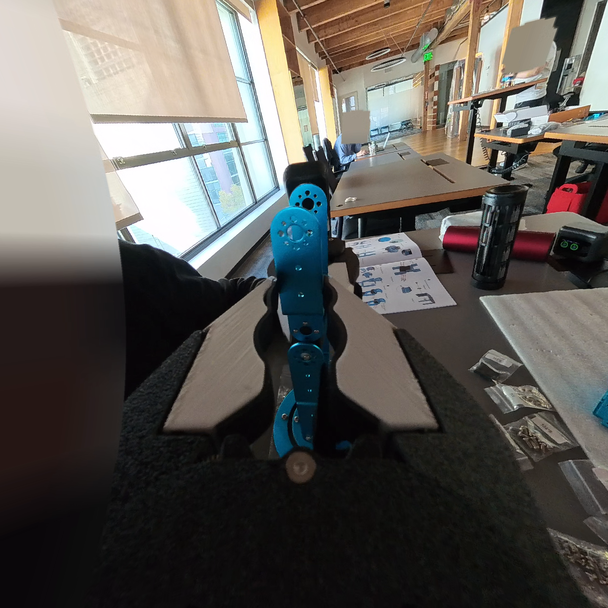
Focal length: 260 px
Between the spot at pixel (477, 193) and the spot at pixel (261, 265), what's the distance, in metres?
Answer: 2.216
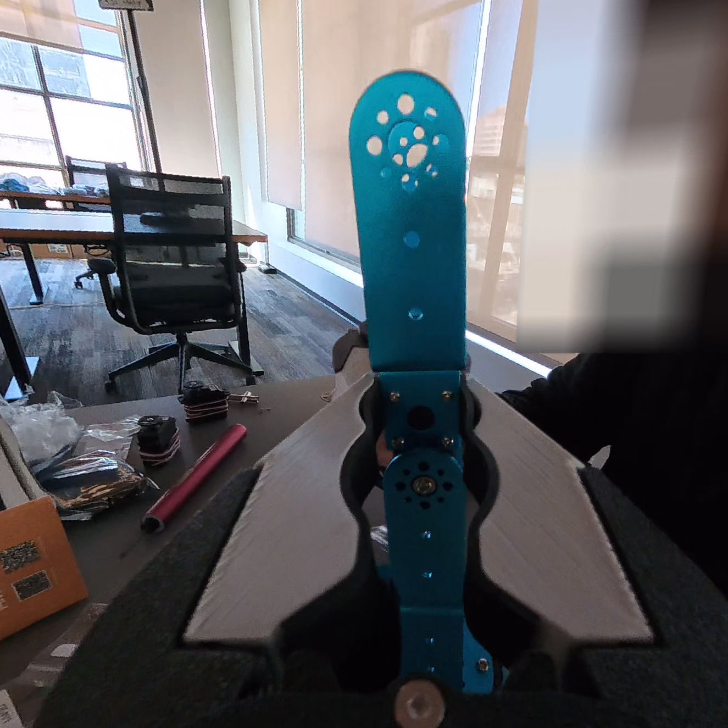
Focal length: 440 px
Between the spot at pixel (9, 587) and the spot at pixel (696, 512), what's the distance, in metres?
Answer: 0.491
